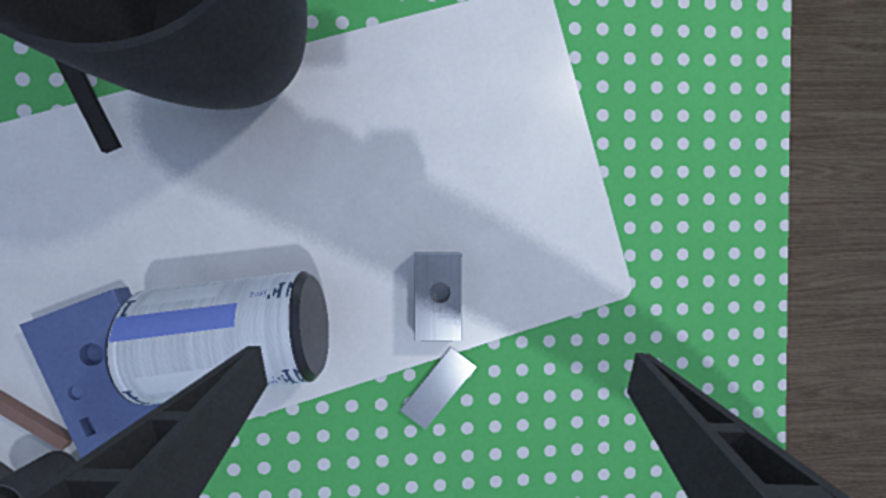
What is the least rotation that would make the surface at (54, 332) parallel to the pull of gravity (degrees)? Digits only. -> 90
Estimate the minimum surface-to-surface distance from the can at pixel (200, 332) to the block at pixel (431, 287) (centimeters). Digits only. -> 6.4
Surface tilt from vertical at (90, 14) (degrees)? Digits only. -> 11
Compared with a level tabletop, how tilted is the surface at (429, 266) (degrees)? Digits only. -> 0
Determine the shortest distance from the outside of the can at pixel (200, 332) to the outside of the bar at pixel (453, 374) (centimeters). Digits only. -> 7.3
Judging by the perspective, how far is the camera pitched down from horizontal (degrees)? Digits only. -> 86
